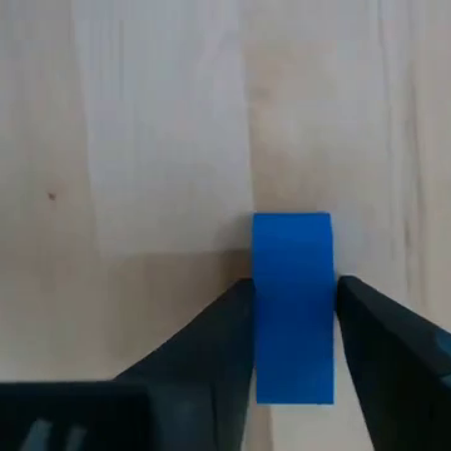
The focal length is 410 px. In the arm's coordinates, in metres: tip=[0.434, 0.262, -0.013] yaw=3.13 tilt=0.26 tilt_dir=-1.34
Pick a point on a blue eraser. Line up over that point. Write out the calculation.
Blue eraser: at (293, 301)
Where the gripper would land: (303, 295)
Gap right in the picture ≈ -0.002 m
Gap up in the picture ≈ 0.004 m
Picture right, in the arm's axes = (cos(yaw), sin(yaw)) = (cos(3.13), sin(3.13)) = (-1.000, 0.012)
Picture up, in the arm's axes = (-sin(yaw), cos(yaw)) = (-0.012, -1.000)
Move = gap right × picture right + gap up × picture up = -0.002 × (-1.000, 0.012) + 0.004 × (-0.012, -1.000) = (0.002, -0.004) m
New position = tip + move = (0.434, 0.262) + (0.002, -0.004) = (0.436, 0.258) m
Length of the move = √(0.002² + (-0.004)²) = 0.004 m
Lined up to begin with (within 0.02 m)? 0.004 < 0.02, so yes
